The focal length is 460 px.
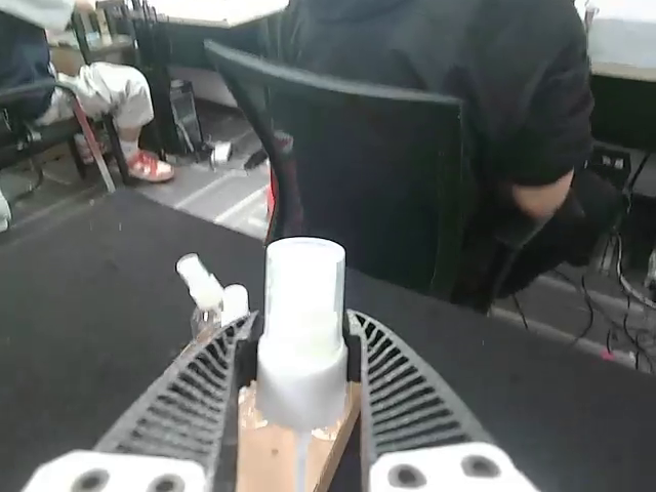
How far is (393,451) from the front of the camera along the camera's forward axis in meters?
0.080

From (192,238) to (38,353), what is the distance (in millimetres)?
215

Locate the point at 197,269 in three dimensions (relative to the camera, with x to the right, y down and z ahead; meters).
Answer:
(-0.111, 0.018, 0.370)

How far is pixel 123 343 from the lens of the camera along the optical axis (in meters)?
0.472

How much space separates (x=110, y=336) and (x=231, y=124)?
2.551 m

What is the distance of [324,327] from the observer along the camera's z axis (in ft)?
0.387

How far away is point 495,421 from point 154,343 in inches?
13.10

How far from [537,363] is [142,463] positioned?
431 mm

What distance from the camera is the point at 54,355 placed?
462 millimetres

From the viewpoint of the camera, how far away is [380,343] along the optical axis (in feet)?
0.374

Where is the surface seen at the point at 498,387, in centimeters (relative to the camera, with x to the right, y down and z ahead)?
(14.6, 12.7, 41.6)

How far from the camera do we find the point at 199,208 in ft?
7.105

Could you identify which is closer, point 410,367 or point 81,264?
point 410,367

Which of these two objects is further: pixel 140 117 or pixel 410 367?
pixel 140 117

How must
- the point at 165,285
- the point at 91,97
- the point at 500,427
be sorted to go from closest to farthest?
the point at 500,427 < the point at 165,285 < the point at 91,97

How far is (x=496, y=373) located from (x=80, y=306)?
44.2 centimetres

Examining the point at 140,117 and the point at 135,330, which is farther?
the point at 140,117

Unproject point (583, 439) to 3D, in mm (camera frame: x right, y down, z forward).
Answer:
(202, 158, 379)

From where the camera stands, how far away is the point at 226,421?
0.088 m

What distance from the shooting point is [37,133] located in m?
1.882

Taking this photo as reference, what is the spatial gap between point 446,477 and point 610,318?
1.644 meters

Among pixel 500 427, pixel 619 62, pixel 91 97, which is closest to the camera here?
pixel 500 427

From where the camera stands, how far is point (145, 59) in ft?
7.530
